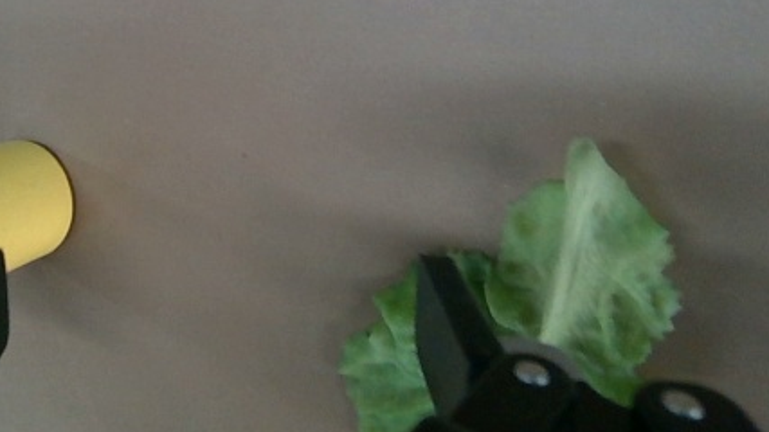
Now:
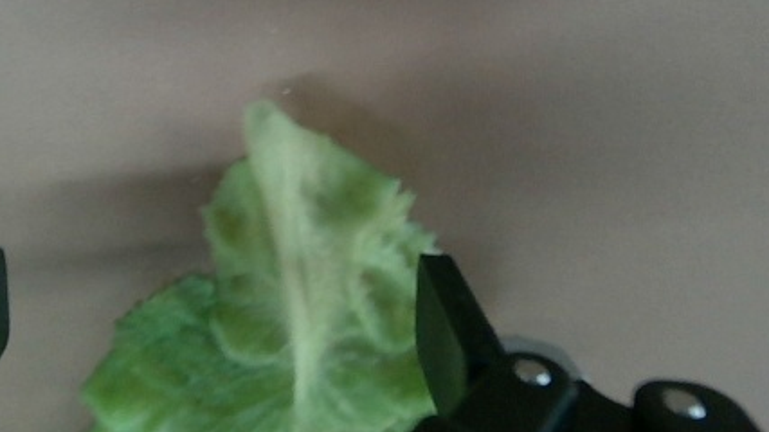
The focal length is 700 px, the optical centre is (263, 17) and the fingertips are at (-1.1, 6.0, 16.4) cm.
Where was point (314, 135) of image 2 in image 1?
[616, 176]
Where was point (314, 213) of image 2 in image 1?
[596, 229]
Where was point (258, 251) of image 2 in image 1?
[541, 246]
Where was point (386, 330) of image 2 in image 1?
[618, 345]
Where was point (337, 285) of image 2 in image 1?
[593, 291]
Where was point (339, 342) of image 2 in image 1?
[577, 338]
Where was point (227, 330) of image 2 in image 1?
[494, 299]
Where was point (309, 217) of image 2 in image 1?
[592, 230]
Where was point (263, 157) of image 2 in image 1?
[577, 175]
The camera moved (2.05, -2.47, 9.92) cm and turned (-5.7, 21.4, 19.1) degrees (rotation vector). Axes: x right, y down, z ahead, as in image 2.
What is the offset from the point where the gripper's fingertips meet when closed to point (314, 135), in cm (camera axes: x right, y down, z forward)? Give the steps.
Match in image 1: (616, 176)
Lens distortion: small
Corrected for the turn = (616, 176) rotated by (5.7, -21.4, -19.1) degrees = (348, 23)
Disparity in y = 23 - 135 = -112 px
Pixels from centre = 23 - 17 = 6 px
Depth = (focal length × move down - pixels from centre × move ahead) / disparity = (700 × (-2.47) - 6 × 9.92) / (-112) = (-1729 - 59.52) / (-112) = -1788.52 / (-112) = 16.0 cm
Right of the camera = (x - centre x) × depth / focal length = (314 - 263) × 16.0 / 700 = 1.2 cm
Down from the camera = (y - centre y) × depth / focal length = (135 - 17) × 16.0 / 700 = 2.7 cm
Offset = (right, down, depth) - fingertips = (1.2, 2.7, 16.0) - (-1.1, 6.0, 16.4) = (2.3, -3.3, -0.4) cm
If I closed now, would that point be between the fingertips? no
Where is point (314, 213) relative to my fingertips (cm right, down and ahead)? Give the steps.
Match in image 1: (596, 229)
Lens distortion: small
Corrected for the turn = (596, 229) rotated by (5.7, -21.4, -19.1) degrees = (346, 73)
Disparity in y = 73 - 213 = -140 px
Pixels from centre = 73 - 17 = 56 px
Depth = (focal length × move down - pixels from centre × move ahead) / disparity = (700 × (-2.47) - 56 × 9.92) / (-140) = (-1729 - 555.52) / (-140) = -2284.52 / (-140) = 16.3 cm
Right of the camera = (x - centre x) × depth / focal length = (314 - 263) × 16.3 / 700 = 1.2 cm
Down from the camera = (y - centre y) × depth / focal length = (213 - 17) × 16.3 / 700 = 4.6 cm
Offset = (right, down, depth) - fingertips = (1.2, 4.6, 16.3) - (-1.1, 6.0, 16.4) = (2.3, -1.4, -0.1) cm
If I closed now, would that point be between the fingertips? maybe
